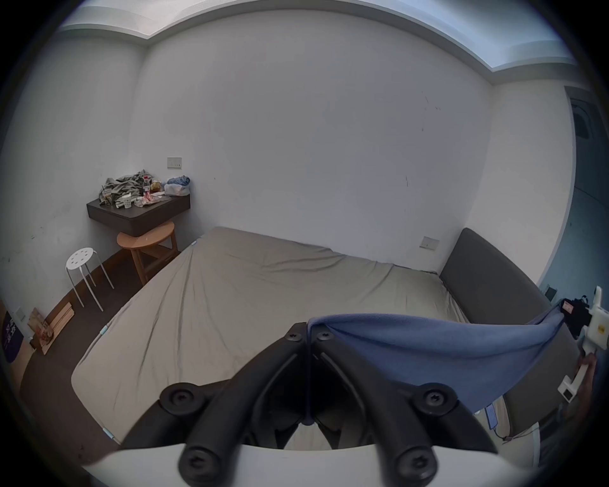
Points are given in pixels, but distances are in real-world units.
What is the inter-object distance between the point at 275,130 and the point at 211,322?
1.184 m

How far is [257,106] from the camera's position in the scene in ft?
3.211

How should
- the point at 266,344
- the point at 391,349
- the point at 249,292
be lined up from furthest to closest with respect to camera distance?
the point at 249,292 > the point at 266,344 > the point at 391,349

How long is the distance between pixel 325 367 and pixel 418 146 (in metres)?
1.400

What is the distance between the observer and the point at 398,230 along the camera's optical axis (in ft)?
4.164

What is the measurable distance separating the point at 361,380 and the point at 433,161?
57.40 inches

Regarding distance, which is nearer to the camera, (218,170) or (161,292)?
(161,292)

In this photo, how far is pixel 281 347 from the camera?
0.266 ft

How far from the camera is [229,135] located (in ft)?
3.568

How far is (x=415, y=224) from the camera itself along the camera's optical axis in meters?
1.226

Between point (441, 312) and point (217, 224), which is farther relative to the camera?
point (217, 224)

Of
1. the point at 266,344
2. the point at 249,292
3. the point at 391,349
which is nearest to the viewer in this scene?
the point at 391,349

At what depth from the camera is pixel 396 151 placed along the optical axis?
1.019 metres

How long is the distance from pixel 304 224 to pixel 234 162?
0.707 metres

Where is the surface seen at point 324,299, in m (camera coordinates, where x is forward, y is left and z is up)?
(0.921, -0.103, -0.291)

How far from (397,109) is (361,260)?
3.762ft

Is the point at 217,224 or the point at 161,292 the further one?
the point at 217,224

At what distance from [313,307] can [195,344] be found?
0.565m

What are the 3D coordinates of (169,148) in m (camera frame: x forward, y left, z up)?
(1.144, 1.192, 0.846)

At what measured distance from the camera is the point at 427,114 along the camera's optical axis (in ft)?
2.782

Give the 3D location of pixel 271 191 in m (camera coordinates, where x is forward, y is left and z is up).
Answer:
(1.256, 0.240, 0.381)

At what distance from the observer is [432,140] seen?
3.051 ft

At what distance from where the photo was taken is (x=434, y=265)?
53.36 inches
